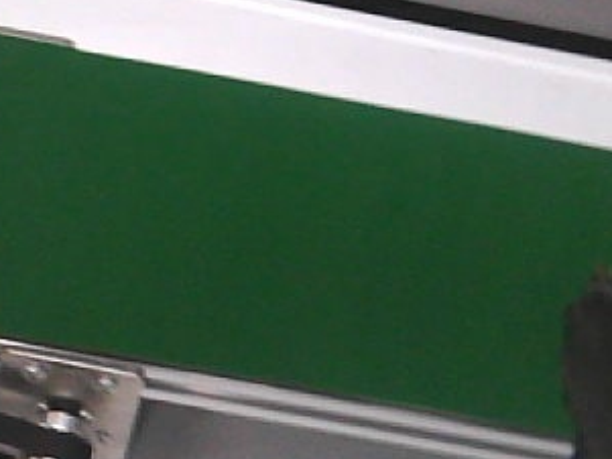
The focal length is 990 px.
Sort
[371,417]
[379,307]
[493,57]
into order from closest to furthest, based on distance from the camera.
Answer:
[371,417] → [379,307] → [493,57]

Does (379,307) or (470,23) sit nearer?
(379,307)

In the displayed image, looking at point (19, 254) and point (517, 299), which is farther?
point (517, 299)

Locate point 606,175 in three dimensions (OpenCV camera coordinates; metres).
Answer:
(0.132, -0.024, 0.451)

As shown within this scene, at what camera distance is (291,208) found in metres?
0.398

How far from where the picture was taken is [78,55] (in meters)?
0.423

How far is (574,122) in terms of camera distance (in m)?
0.580

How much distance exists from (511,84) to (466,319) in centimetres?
24.5

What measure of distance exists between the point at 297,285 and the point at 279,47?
8.95 inches

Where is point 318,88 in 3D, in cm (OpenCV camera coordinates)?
(0.7, -7.8, 55.1)

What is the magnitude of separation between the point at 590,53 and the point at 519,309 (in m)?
0.291

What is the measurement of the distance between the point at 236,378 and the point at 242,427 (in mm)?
71

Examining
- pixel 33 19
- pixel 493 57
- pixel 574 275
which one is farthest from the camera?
pixel 493 57

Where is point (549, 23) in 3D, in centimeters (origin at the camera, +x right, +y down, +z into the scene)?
(15.0, -12.7, 61.7)

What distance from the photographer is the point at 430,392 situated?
1.177 ft

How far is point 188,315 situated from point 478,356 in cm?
10.6

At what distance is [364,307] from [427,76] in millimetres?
239

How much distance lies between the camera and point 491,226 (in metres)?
0.417

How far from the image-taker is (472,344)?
1.236 feet

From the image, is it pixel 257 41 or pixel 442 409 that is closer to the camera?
pixel 442 409

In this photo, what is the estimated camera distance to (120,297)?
13.88 inches

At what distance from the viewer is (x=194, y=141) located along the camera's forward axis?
16.08 inches

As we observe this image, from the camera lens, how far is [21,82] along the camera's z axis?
0.406m
